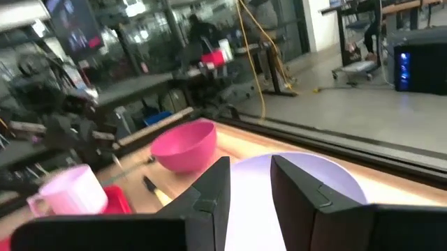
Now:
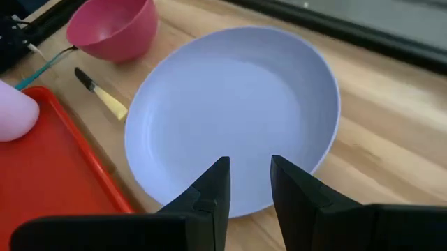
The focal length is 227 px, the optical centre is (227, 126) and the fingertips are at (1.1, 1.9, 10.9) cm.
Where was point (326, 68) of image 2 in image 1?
[352, 178]
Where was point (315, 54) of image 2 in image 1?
[341, 169]
